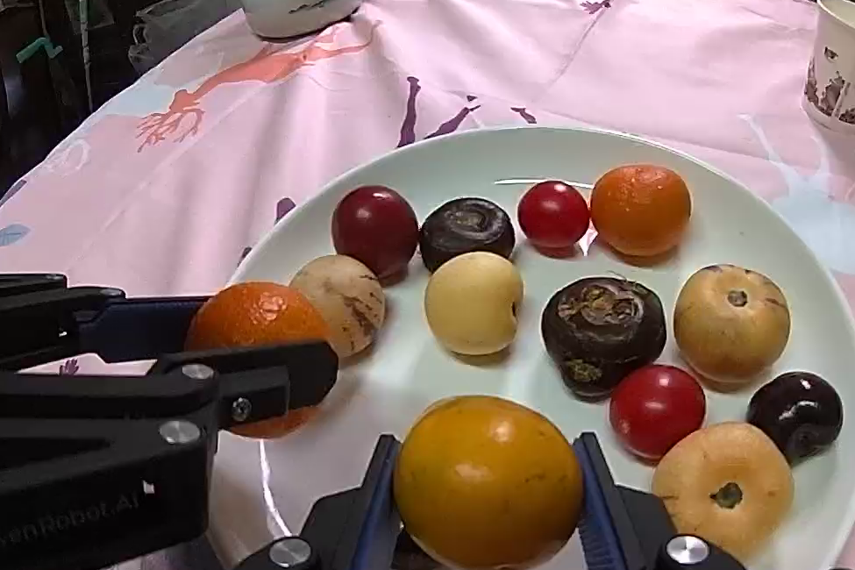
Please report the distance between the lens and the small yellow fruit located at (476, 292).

About 19.4 centimetres.

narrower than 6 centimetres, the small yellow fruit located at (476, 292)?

Yep.

